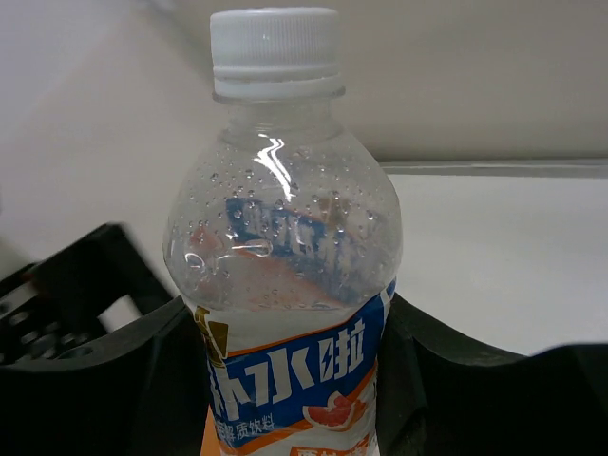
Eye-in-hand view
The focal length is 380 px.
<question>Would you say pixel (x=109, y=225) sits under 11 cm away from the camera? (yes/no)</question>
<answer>no</answer>
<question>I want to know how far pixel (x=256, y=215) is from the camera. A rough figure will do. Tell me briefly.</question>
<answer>Looking through the camera, pixel (x=256, y=215) is about 10 cm away.</answer>
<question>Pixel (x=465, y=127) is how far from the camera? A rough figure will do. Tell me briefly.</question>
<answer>Relative to the camera, pixel (x=465, y=127) sits at a depth of 68 cm.</answer>
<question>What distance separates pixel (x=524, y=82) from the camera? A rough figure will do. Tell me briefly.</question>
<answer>Seen from the camera, pixel (x=524, y=82) lies at a depth of 54 cm.</answer>
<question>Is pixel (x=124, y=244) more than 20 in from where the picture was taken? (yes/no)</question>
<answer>no</answer>
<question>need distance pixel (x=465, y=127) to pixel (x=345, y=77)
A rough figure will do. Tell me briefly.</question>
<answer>Straight-line distance, pixel (x=465, y=127) to pixel (x=345, y=77): 25 cm.</answer>
